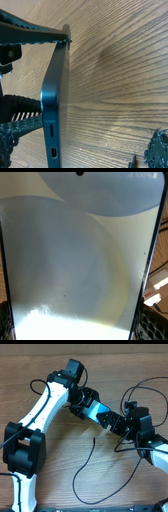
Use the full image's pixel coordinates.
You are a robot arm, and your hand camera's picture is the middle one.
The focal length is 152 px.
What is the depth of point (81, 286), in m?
0.080
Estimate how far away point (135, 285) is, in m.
0.077
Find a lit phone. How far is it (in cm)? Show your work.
Position in the image: (75, 252)
Edges: (2, 256), (152, 256)
Apparent span = 152 - 2 = 150 px
True span ~ 7.4 cm
Distance from the camera = focal length * true span / apparent span = 152 * 7.4 / 150 = 7.5 cm
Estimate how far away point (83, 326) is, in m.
0.087
